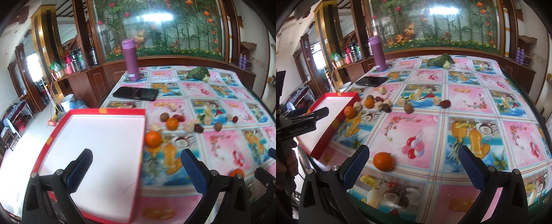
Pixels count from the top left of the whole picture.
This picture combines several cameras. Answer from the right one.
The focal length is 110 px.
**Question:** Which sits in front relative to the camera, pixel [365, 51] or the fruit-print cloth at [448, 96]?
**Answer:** the fruit-print cloth at [448, 96]

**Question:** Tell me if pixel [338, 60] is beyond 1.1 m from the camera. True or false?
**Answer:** true

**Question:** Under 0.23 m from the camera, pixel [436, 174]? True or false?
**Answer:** true

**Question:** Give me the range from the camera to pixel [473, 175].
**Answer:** 0.066 m

